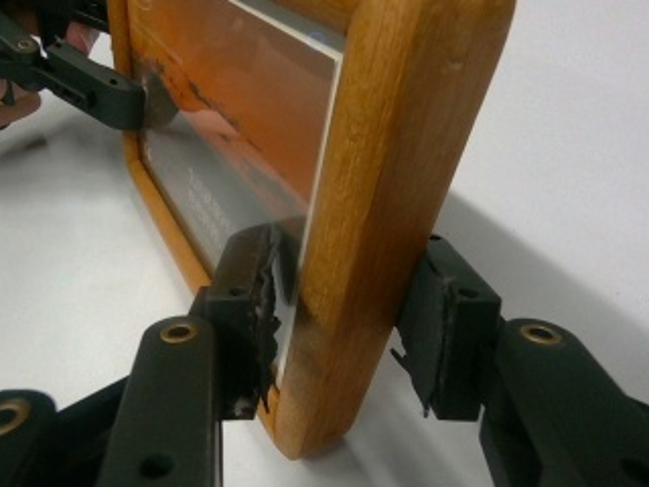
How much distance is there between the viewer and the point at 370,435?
0.429 ft

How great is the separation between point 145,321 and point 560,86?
0.704 feet

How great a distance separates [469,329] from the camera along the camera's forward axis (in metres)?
0.073

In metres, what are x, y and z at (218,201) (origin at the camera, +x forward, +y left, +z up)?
(0.129, 0.032, 0.012)

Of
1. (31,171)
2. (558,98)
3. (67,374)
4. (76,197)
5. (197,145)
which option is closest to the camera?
(197,145)

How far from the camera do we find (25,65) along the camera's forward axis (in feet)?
0.522

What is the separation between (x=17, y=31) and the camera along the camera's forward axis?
162 mm

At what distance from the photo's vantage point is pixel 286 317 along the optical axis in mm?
96

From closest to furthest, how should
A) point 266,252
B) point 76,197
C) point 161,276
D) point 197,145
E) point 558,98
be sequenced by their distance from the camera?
1. point 266,252
2. point 197,145
3. point 161,276
4. point 558,98
5. point 76,197

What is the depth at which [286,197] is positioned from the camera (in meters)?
0.087

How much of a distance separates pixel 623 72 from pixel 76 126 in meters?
0.312

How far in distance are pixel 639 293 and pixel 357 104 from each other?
12.9cm

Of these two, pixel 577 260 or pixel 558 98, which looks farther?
pixel 558 98

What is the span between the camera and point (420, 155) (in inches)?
2.63

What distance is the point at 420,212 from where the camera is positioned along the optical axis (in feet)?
0.245

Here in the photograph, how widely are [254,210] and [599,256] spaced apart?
12.1 cm

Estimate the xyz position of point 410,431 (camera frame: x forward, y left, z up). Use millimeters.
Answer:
(130, -25, -55)

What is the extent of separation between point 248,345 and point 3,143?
0.315 m

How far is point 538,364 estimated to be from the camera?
63 millimetres

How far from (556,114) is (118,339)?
20.9 centimetres

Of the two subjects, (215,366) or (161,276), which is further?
(161,276)

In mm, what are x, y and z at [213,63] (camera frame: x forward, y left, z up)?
(106, 27, 44)

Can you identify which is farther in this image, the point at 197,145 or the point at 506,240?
the point at 506,240
